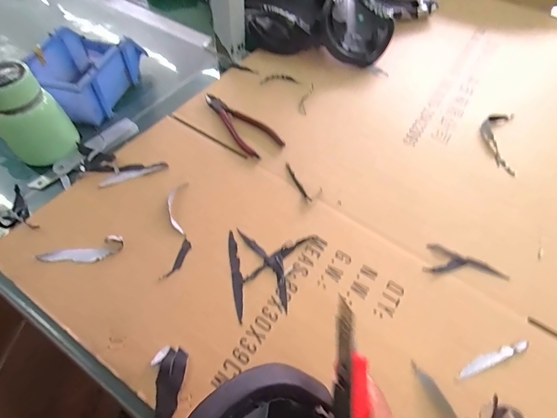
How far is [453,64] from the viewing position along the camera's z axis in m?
0.651

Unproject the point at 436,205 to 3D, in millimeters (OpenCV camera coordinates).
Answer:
(216, -5, 455)

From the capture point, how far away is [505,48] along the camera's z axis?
27.31 inches

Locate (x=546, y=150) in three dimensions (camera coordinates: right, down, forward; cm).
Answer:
(42.8, -9.4, 53.0)

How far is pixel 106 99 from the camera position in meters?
0.511

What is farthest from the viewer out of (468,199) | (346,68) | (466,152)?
(346,68)

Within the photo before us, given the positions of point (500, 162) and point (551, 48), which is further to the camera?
point (551, 48)

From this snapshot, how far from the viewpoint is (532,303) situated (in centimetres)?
38.5

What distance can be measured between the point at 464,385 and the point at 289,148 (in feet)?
1.160

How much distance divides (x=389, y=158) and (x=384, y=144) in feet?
0.092

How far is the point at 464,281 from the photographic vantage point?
0.393 metres

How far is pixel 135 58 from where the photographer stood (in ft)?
1.873

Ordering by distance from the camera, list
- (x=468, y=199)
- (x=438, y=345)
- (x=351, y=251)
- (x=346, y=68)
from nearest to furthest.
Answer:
(x=438, y=345)
(x=351, y=251)
(x=468, y=199)
(x=346, y=68)

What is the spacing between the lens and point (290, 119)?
1.724ft

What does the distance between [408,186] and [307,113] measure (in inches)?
7.74

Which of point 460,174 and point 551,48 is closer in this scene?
point 460,174

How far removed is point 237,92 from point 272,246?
0.287 metres

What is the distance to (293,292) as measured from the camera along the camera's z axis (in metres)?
0.374

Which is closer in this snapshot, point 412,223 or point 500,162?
point 412,223

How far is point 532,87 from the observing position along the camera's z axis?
2.018 ft

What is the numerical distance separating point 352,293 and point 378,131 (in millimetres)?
274

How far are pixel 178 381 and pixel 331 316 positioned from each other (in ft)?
0.545

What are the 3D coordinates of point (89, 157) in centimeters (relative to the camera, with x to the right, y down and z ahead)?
(-26.3, -7.2, 46.2)
